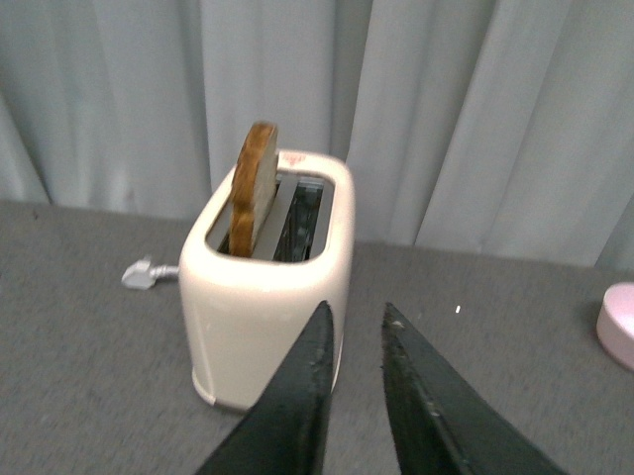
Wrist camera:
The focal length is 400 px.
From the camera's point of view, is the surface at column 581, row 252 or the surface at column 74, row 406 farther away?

The farther one is the surface at column 581, row 252.

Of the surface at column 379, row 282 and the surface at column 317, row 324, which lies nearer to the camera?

The surface at column 317, row 324 is closer.

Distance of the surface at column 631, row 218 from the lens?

55.4 cm from the camera.

